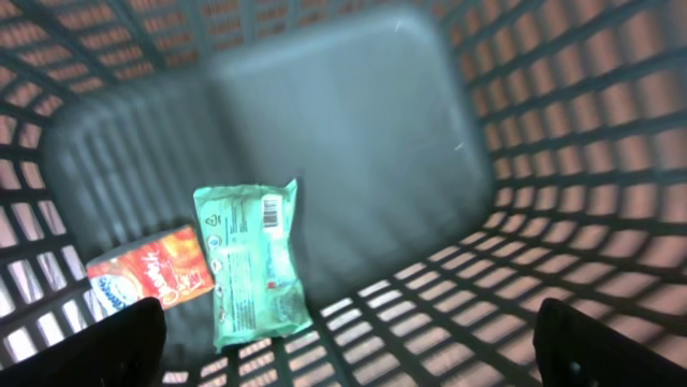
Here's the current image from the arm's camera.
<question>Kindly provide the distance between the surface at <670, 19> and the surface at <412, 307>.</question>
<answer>The actual distance between the surface at <670, 19> and the surface at <412, 307> is close to 22.6 centimeters.</answer>
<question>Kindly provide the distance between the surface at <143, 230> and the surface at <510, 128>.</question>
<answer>The actual distance between the surface at <143, 230> and the surface at <510, 128> is close to 32.2 centimeters.</answer>
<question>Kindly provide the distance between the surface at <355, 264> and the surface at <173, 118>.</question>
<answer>The actual distance between the surface at <355, 264> and the surface at <173, 118> is close to 20.3 centimeters.</answer>
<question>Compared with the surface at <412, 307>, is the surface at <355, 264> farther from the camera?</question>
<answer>Yes.</answer>
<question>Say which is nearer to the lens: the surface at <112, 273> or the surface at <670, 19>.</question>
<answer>Of the surface at <112, 273> and the surface at <670, 19>, the lower depth value goes to the surface at <670, 19>.</answer>
